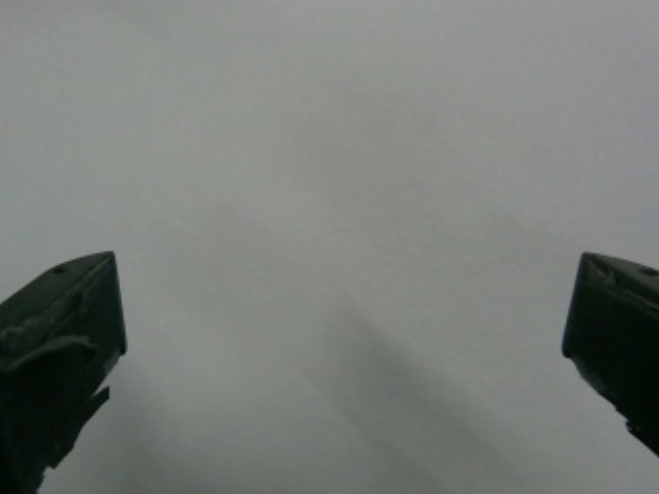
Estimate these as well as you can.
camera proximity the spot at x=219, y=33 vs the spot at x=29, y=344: spot at x=29, y=344
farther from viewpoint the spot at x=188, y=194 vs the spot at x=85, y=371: spot at x=188, y=194
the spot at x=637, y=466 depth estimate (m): 0.141
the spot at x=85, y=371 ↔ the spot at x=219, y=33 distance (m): 0.181
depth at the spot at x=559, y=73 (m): 0.200
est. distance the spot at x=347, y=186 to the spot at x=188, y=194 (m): 0.062
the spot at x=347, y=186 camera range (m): 0.176
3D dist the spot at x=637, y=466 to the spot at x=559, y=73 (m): 0.154
